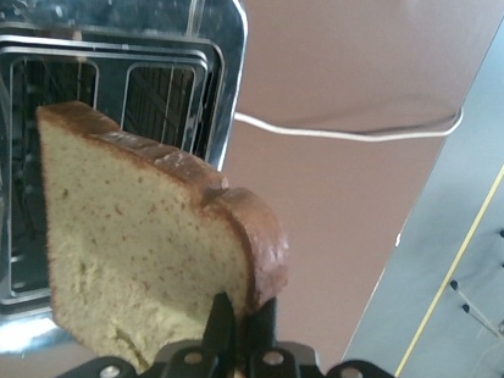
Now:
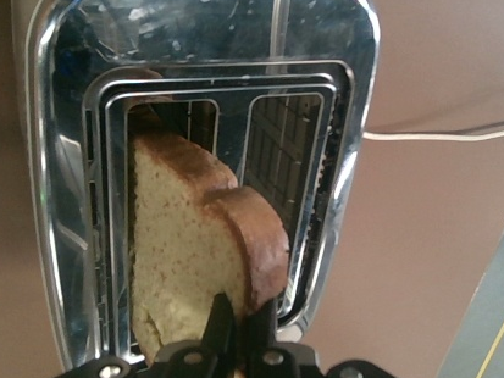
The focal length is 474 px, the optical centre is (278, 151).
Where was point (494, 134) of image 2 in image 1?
[391, 138]
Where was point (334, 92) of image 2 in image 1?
[207, 69]
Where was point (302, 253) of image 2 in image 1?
hidden
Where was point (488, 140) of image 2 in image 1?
[386, 143]
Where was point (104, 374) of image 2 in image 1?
on the gripper
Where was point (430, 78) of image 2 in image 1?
[331, 81]
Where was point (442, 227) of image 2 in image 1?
[342, 221]
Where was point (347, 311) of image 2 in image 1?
hidden
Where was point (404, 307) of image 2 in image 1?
[306, 297]
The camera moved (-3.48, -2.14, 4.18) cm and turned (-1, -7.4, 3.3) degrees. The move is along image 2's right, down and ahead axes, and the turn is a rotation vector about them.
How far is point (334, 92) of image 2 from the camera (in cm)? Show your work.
Same point in image 1: (207, 69)
Lens distortion: small
Without the rotation = (207, 69) rotated by (1, 7.4, -3.3) degrees = (264, 64)
Parallax in x = 264 - 334 = -70 px
Pixels from centre = 264 - 278 = -14 px
Depth = (focal length × move right - pixels from centre × move ahead) / parallax = (474 × (-3.48) - (-14) × 4.18) / (-70) = (-1649.52 - (-58.52)) / (-70) = -1591 / (-70) = 22.7 cm
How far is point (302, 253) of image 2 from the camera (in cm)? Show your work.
Same point in image 1: hidden, so can't triangulate
Depth ≈ 27.5 cm
